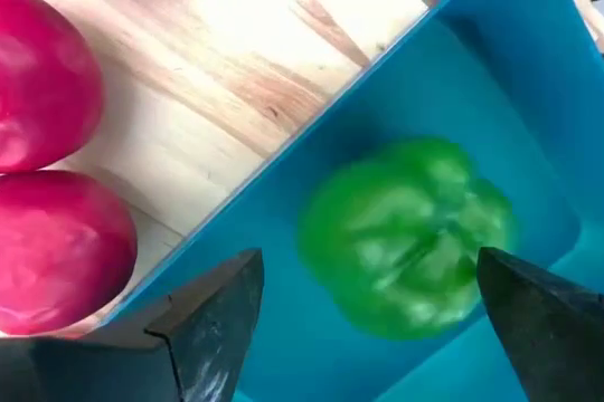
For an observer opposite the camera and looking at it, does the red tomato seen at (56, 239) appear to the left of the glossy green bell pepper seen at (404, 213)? No
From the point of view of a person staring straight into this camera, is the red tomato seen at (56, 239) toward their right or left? Right
